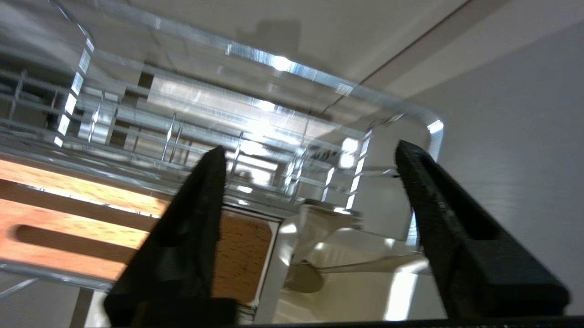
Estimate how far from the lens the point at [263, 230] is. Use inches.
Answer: 5.7
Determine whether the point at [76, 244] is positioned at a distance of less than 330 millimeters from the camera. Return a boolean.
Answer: True
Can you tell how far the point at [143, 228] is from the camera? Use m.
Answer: 0.142
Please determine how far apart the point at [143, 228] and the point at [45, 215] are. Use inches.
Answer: 1.7
